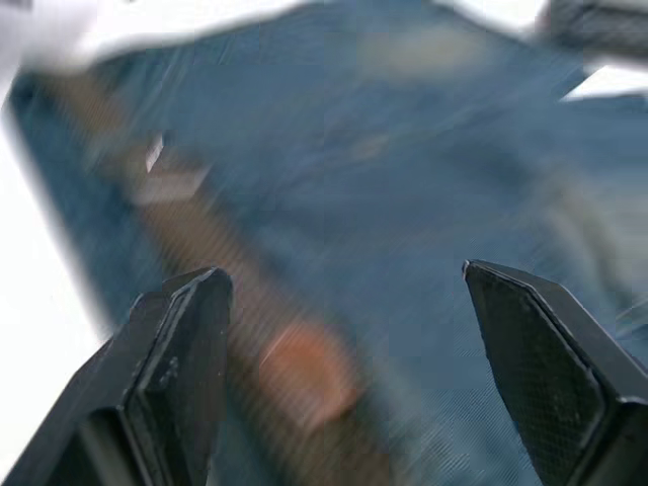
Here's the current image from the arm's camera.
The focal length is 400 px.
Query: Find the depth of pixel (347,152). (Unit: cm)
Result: 26.8
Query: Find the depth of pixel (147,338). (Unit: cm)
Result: 6.4
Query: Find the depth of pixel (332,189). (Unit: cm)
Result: 24.5
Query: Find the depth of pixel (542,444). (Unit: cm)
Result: 7.1
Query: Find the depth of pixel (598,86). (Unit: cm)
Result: 33.7
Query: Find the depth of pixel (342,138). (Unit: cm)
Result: 27.7
